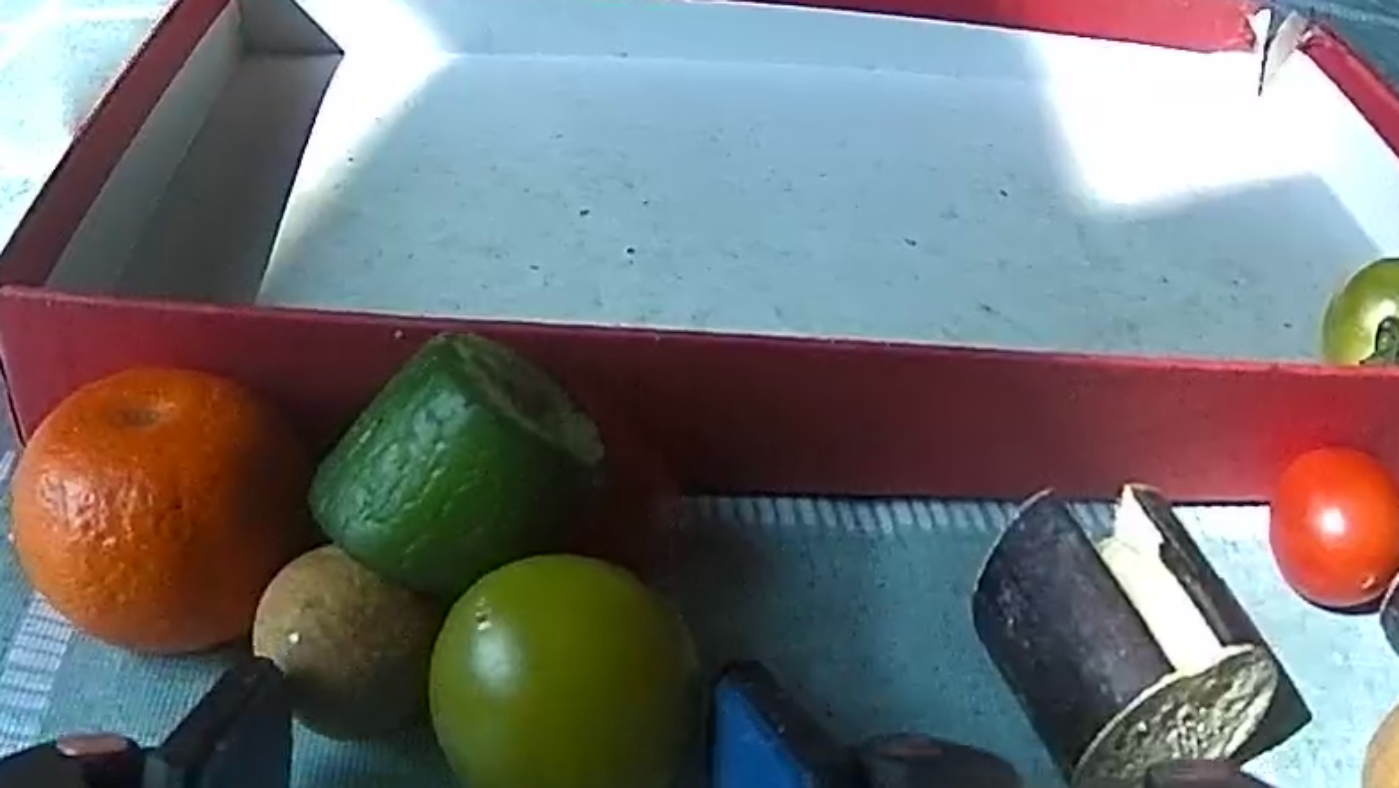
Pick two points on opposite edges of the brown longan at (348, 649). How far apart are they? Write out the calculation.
Real span ~ 2.1 cm
Endpoints: (308, 723), (387, 581)
Span in the image = sqrt((387 - 308)**2 + (723 - 581)**2) = 162 px
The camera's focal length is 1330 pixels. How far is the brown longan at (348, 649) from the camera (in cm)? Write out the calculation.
Distance from the camera = focal length * real span / span in the image = 1330 * 2.1 / 162 = 17.2 cm
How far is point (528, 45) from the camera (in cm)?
35.9
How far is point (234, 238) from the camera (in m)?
0.276
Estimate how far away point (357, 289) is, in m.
0.261
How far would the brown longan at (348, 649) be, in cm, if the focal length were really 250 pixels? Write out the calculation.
Distance from the camera = focal length * real span / span in the image = 250 * 2.1 / 162 = 3.2 cm
